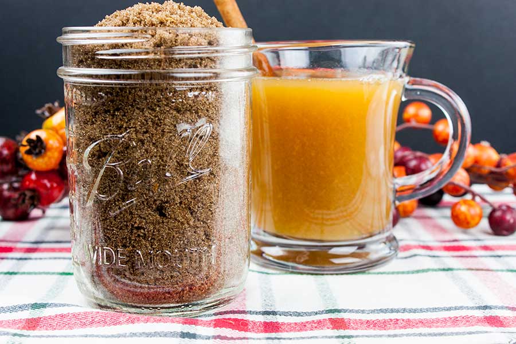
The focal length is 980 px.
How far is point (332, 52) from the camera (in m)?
0.457
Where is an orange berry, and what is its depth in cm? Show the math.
Pixel: (42, 149)
Endpoints: (19, 149), (62, 151)
Size in pixels = √((62 − 19)² + (151 − 149)²) = 43 px
Physical size ≈ 2.3 cm
Distance = focal length × physical size / size in pixels = 980 × 2.3 / 43 = 52.4 cm
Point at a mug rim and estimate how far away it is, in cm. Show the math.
Pixel: (336, 43)
Endpoints: (255, 44), (414, 43)
Size in pixels = √((414 − 255)² + (44 − 43)²) = 159 px
Physical size ≈ 7.4 cm
Distance = focal length × physical size / size in pixels = 980 × 7.4 / 159 = 45.6 cm
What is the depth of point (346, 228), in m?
0.479
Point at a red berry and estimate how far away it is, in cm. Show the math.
Pixel: (45, 186)
Endpoints: (23, 177), (63, 193)
Size in pixels = √((63 − 23)² + (193 − 177)²) = 43 px
Physical size ≈ 2.4 cm
Distance = focal length × physical size / size in pixels = 980 × 2.4 / 43 = 54.7 cm
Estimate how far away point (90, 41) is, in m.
0.400
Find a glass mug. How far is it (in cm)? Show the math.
Pixel: (337, 152)
Endpoints: (303, 271), (370, 40)
Size in pixels = √((370 − 303)² + (271 − 40)²) = 241 px
Physical size ≈ 11.6 cm
Distance = focal length × physical size / size in pixels = 980 × 11.6 / 241 = 47.2 cm
